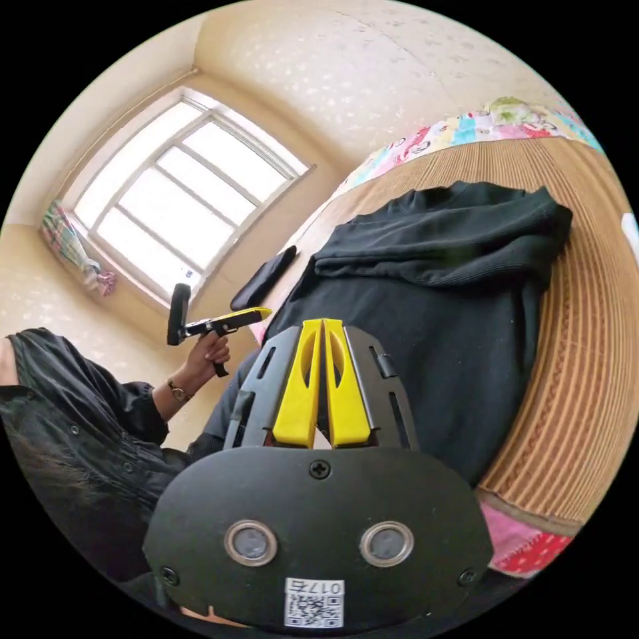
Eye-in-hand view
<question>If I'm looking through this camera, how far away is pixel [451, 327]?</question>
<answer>About 17.6 cm</answer>
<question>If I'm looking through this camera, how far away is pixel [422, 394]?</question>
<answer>About 16.4 cm</answer>
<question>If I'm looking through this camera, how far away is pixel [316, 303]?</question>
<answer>About 39.3 cm</answer>
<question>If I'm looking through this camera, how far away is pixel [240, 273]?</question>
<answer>About 143.9 cm</answer>
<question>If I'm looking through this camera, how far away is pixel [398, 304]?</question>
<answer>About 24.5 cm</answer>
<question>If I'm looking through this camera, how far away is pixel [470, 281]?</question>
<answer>About 17.3 cm</answer>
